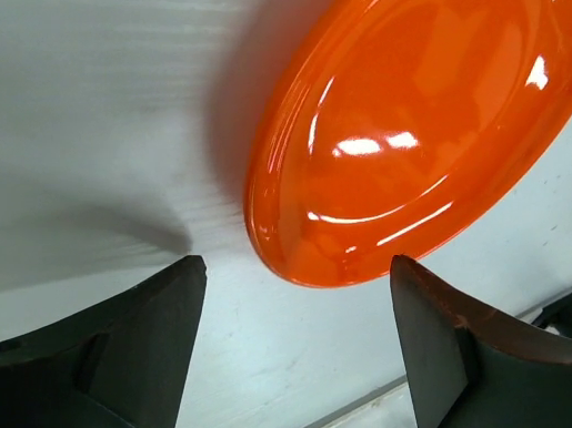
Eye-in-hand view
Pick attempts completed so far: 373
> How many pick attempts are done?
373 pick attempts
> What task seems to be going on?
A gripper with open jaws appears to be about to pick up a dish or moving away from it.
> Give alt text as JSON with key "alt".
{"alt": "Glossy orange dish on a pale surface, seen between two dark gripper fingers"}
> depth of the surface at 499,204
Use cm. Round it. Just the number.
26
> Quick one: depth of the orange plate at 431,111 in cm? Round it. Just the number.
16
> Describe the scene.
A shiny orange dish with a raised rim lies on a pale, whitish surface and runs out of view at the upper right. Two dark gripper fingers reach in from the bottom corners, with a gap between them. Bright reflections show on the dish, and soft shadows fall across the surface.
